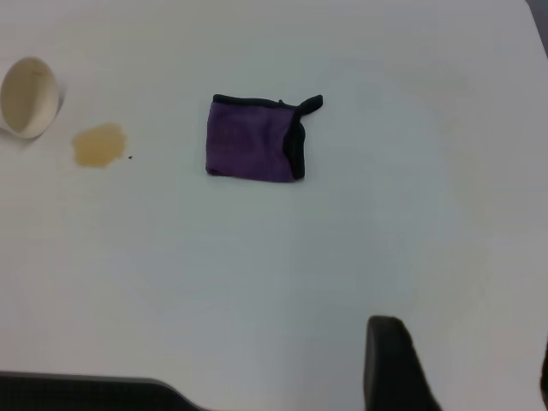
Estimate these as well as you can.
Q1. Along the viewing direction, how far away is the rag near column 252, row 141, in mm? Just the number.
A1. 601

Q2. Report the depth value at the point at column 71, row 197. (in mm) Just the number.
A2. 568

Q3. Give me the direct distance from the rag near column 252, row 141 to the point at column 146, row 228. (in mm) Just the number.
A3. 156

Q4. So which is further, the point at column 441, row 135 or the point at column 197, row 348?
A4. point at column 441, row 135

Q5. Depth estimate for the point at column 146, row 228, please. (in mm) Just the number.
A5. 551

